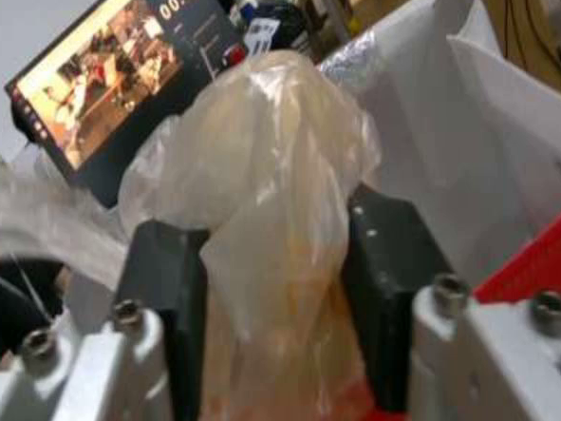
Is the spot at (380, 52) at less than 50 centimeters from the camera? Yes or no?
Yes

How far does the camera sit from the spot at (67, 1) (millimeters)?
That's 3365 millimeters.

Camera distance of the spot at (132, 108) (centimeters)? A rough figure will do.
124 centimeters.

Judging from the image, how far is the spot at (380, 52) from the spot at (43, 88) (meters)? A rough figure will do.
~1.14 meters

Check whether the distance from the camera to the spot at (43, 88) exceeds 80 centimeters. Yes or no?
Yes

